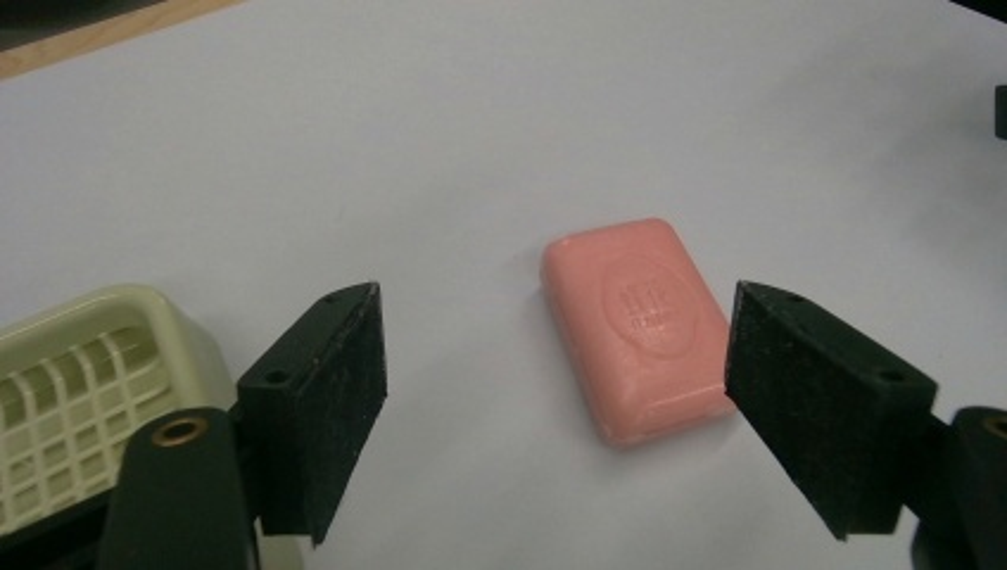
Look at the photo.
Question: How long is the soap bar in actual size?
A) 14.4 cm B) 4.0 cm C) 2.1 cm D) 7.6 cm
Answer: D

Question: Tell me the distance between the camera and the soap dish.
A) 8.1 cm B) 16.7 cm
Answer: B

Question: Planning a pinch grasp on the soap bar: how wide is it?
A) 10.6 cm B) 21.0 cm C) 5.4 cm D) 2.7 cm
Answer: C

